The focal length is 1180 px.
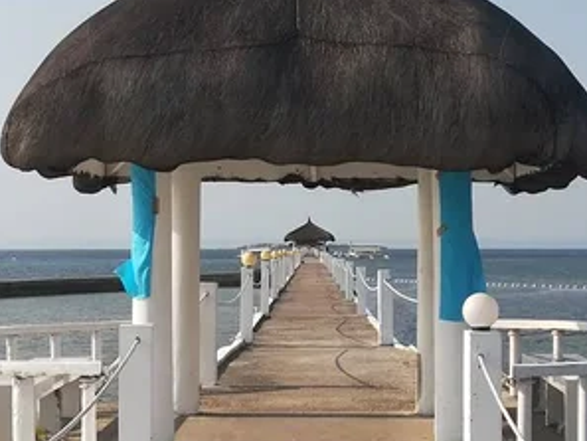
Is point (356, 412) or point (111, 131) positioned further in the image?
point (356, 412)

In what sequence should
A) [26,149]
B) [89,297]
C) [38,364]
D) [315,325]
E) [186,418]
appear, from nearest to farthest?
1. [38,364]
2. [26,149]
3. [186,418]
4. [315,325]
5. [89,297]

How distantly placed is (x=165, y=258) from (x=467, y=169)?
2.55m

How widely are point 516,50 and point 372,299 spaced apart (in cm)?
2588

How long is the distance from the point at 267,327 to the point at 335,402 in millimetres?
10462

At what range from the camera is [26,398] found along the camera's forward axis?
7.38 metres

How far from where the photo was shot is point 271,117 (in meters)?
8.10

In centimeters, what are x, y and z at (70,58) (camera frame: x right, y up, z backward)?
(-165, 120, -876)

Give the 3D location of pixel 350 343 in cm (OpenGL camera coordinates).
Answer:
(93, -198, -1909)

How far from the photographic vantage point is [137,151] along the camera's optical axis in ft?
26.9

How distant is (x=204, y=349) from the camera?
43.9 ft

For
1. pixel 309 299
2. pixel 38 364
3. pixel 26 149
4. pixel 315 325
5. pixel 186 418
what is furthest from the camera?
pixel 309 299

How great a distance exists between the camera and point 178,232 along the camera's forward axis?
438 inches

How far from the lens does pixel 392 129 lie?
320 inches

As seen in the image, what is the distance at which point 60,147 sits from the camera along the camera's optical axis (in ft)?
27.6

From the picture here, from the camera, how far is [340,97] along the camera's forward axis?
8170 millimetres

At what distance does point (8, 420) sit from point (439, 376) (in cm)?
329

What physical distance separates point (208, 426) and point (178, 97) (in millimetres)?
3464

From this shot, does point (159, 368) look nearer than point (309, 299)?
Yes

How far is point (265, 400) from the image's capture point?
476 inches

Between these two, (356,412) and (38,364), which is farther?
(356,412)

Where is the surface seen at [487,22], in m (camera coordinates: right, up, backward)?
(1.46, 1.49, -8.78)

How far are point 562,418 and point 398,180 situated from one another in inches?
184
